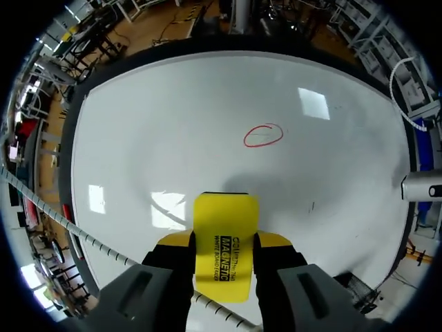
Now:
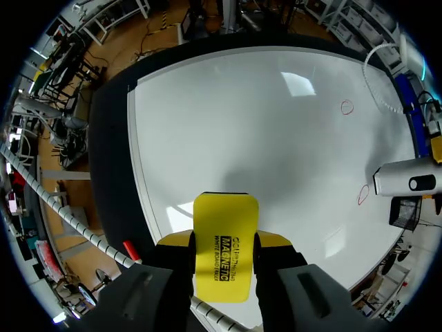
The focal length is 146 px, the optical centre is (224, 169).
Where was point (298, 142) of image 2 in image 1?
[148, 172]
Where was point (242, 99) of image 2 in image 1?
[124, 121]
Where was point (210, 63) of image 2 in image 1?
[124, 81]
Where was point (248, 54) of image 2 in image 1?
[156, 68]
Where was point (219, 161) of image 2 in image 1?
[99, 170]
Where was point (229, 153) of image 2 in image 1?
[104, 167]
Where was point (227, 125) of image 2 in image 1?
[108, 143]
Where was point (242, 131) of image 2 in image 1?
[114, 151]
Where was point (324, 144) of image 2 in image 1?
[183, 182]
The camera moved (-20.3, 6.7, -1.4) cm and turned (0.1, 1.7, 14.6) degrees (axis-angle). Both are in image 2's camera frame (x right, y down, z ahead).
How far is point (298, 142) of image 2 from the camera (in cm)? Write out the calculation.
Same point in image 1: (148, 172)
Lens distortion: too large to triangulate
Estimated depth: about 18.4 cm
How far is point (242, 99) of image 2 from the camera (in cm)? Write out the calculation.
Same point in image 1: (124, 121)
Lens distortion: too large to triangulate
Estimated depth: about 19.0 cm
